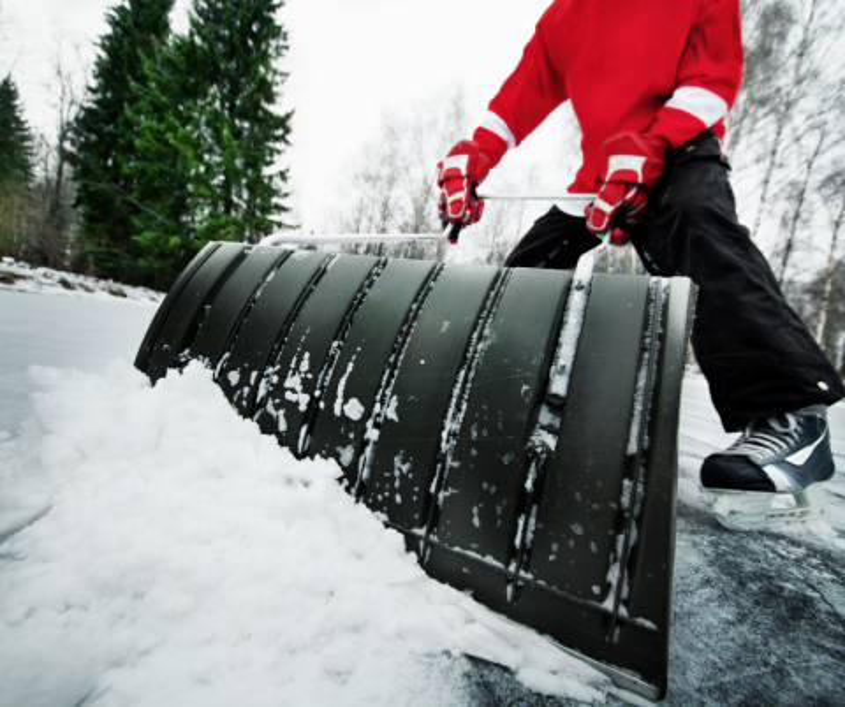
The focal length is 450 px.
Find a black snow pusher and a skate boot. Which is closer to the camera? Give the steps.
Black snow pusher: at (469, 422), depth ~ 66.4 cm
Skate boot: at (773, 472), depth ~ 80.2 cm
Depths: 66.4 < 80.2
Closer to the camera: black snow pusher
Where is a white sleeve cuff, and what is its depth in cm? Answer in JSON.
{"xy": [699, 104], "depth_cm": 103.8}
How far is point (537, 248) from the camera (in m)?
1.372
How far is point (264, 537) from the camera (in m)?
0.601
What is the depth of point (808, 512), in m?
0.858
